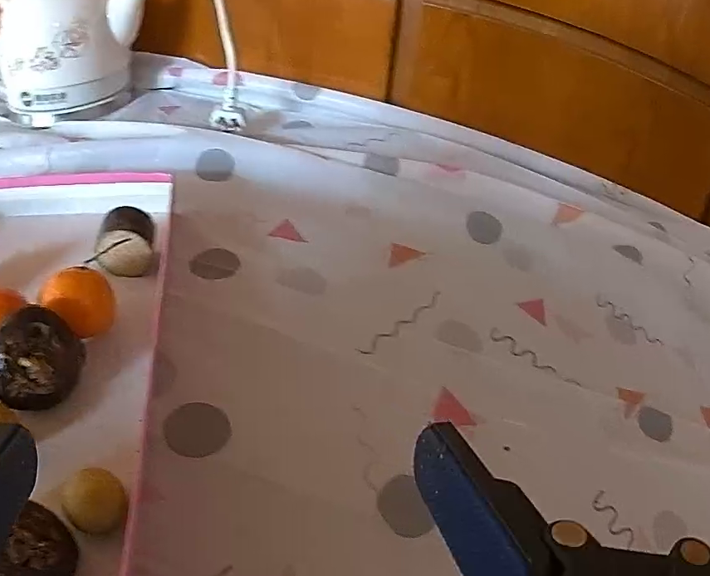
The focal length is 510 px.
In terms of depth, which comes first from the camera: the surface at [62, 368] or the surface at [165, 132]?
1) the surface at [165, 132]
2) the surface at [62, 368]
2
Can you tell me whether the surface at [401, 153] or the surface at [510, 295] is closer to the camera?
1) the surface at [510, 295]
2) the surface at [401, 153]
1
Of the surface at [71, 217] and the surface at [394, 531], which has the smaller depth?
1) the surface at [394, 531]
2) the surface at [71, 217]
1
